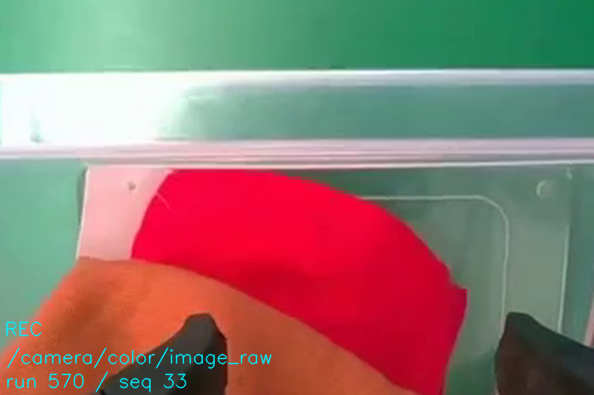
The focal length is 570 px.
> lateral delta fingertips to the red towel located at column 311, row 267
0.009 m to the left
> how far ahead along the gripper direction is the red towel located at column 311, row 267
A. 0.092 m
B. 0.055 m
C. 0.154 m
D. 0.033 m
A
